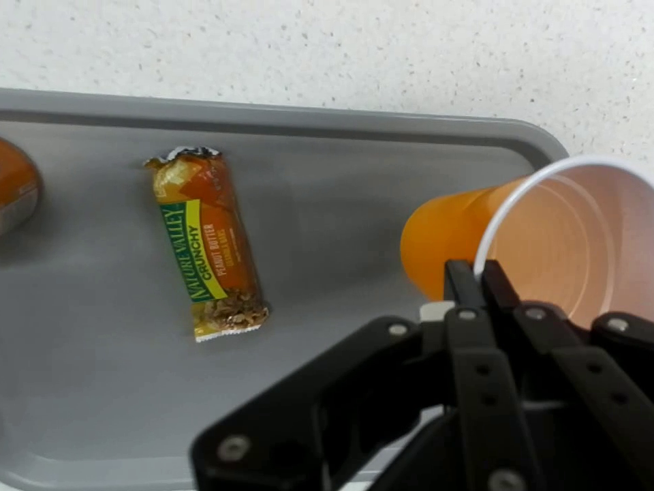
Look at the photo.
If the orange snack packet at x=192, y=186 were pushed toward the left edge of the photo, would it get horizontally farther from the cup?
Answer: Yes
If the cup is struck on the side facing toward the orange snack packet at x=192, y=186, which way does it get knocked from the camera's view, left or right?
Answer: Right
